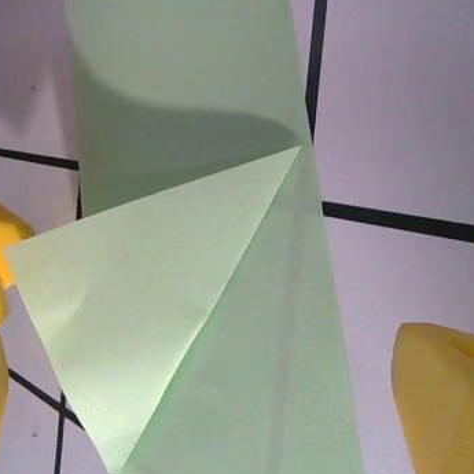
gap fingertips the pale green paper plane located at 182,305 = 82 mm.
